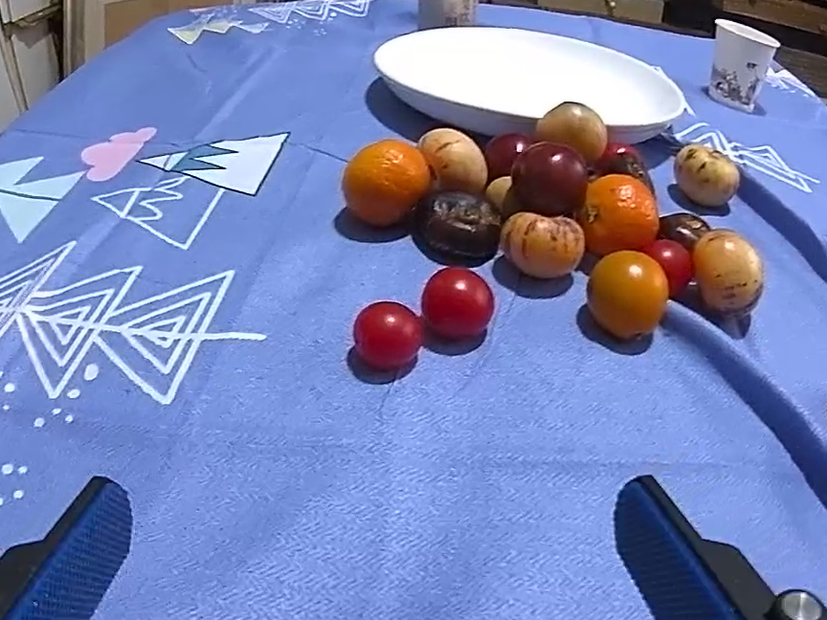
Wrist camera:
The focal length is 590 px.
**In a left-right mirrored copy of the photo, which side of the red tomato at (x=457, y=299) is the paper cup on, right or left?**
left

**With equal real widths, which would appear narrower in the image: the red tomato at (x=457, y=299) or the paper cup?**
the paper cup

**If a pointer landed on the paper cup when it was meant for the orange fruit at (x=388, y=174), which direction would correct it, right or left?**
left

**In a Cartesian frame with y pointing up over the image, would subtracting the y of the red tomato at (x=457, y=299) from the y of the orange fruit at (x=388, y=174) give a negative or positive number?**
positive

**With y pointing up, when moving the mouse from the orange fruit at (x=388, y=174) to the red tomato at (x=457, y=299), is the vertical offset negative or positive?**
negative

